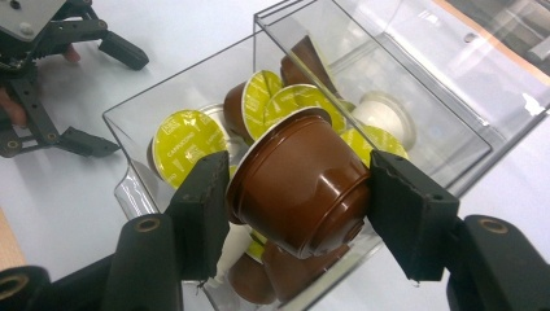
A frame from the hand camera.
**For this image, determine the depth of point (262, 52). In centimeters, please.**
roughly 19.8 cm

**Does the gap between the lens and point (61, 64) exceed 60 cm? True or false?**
false

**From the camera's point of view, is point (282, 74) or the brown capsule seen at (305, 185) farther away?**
point (282, 74)

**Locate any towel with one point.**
no towel in this image

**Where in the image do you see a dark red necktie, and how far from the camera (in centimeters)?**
can't see any dark red necktie

